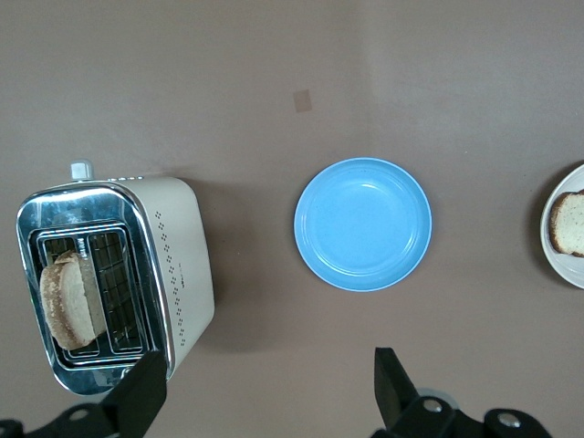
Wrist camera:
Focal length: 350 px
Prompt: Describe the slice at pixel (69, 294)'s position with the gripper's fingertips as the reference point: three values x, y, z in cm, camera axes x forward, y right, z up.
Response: [19.4, -22.0, -1.1]

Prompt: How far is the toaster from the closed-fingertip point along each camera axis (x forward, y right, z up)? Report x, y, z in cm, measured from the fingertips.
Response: [20.9, -15.7, 5.9]

